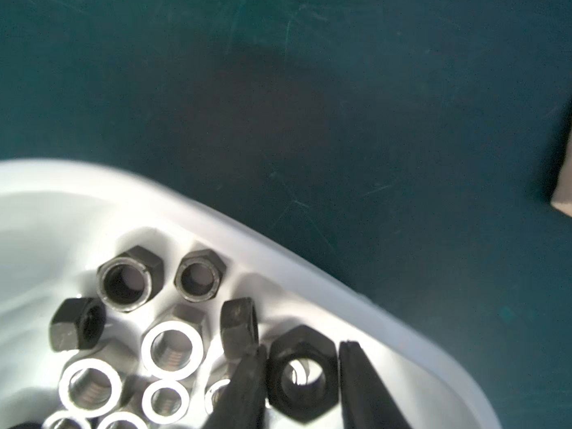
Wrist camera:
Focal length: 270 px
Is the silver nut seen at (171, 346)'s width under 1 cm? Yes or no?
No

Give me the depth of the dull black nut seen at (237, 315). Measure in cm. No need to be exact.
About 11 cm

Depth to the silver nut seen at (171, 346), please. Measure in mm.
About 118 mm

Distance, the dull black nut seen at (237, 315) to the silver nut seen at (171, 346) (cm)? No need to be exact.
About 4 cm

